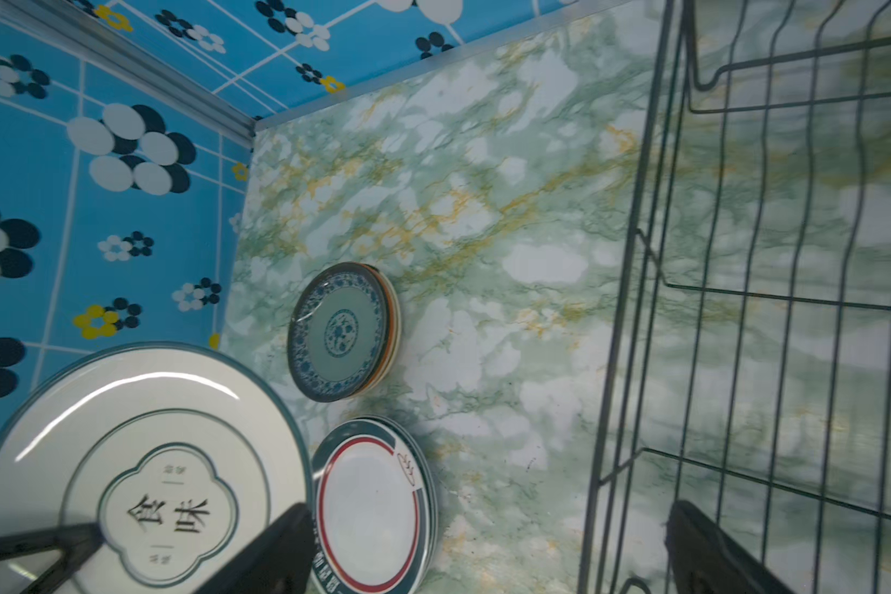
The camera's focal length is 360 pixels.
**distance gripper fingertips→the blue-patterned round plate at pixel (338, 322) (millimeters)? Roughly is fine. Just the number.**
373

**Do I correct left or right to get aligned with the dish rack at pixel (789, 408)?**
right

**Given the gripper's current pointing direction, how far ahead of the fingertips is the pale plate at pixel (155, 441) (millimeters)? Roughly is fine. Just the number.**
112

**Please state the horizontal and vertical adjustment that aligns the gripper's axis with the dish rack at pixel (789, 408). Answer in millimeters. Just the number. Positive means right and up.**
213, -78

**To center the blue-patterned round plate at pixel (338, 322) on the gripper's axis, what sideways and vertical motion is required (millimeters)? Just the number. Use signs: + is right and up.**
-169, -107

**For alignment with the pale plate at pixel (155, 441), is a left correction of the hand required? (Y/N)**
Y.

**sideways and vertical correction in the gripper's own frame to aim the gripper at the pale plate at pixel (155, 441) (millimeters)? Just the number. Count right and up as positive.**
-212, -84

